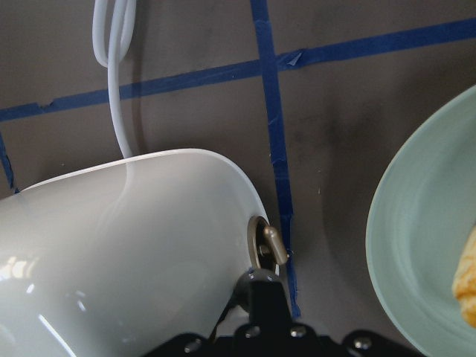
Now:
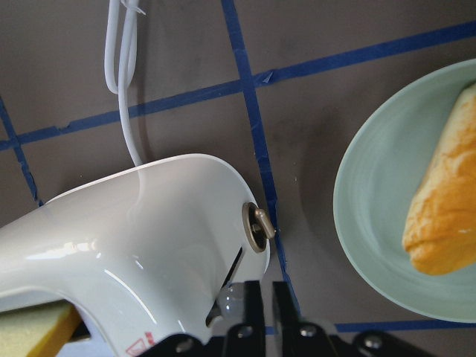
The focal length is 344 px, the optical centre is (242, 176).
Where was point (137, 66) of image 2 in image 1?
[134, 36]
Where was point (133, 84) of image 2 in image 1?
[128, 58]
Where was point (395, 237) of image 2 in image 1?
[440, 276]
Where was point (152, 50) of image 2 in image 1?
[154, 16]
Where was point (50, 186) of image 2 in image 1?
[28, 173]
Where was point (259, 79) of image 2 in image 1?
[284, 60]
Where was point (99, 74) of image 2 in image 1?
[90, 43]
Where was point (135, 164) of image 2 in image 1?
[124, 156]
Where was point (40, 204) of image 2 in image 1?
[16, 192]
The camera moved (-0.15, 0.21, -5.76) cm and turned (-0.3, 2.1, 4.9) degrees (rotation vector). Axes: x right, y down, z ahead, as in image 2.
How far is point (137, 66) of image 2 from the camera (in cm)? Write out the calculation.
In image 1: (134, 36)
Lens distortion: small
With the camera's turn undone = (134, 36) rotated by (0.3, -2.1, -4.9) degrees = (108, 43)
Shift in x = 108 - 137 = -29 px
Pixels from centre = 108 - 242 = -134 px
Depth = (focal length × move right - pixels from centre × move ahead) / shift = (344 × (-0.15) - (-134) × (-5.76)) / (-29) = (-51.6 - 771.84) / (-29) = -823.44 / (-29) = 28.4 cm
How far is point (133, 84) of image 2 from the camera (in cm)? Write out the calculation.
In image 1: (128, 58)
Lens distortion: small
With the camera's turn undone = (128, 58) rotated by (0.3, -2.1, -4.9) degrees = (104, 65)
Shift in x = 104 - 133 = -29 px
Pixels from centre = 104 - 242 = -138 px
Depth = (focal length × move right - pixels from centre × move ahead) / shift = (344 × (-0.15) - (-138) × (-5.76)) / (-29) = (-51.6 - 794.88) / (-29) = -846.48 / (-29) = 29.2 cm
